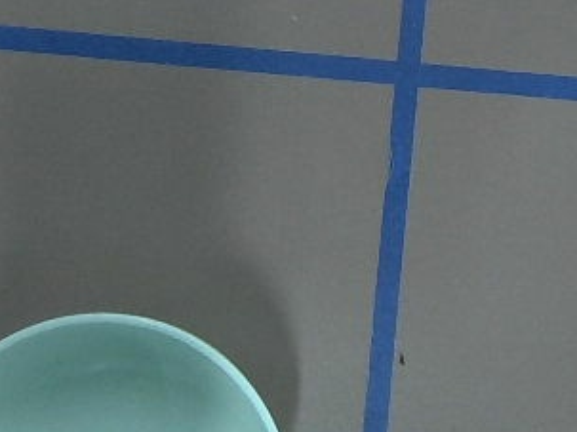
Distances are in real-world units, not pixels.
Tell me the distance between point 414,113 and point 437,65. Approximately 2.2 cm.
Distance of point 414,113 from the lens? Approximately 36.6 cm.
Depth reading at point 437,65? Approximately 36.4 cm.
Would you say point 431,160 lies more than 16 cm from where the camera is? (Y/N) Y.
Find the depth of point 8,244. Approximately 37.7 cm.
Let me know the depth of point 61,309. Approximately 38.0 cm.
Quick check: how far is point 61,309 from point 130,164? Approximately 6.7 cm.
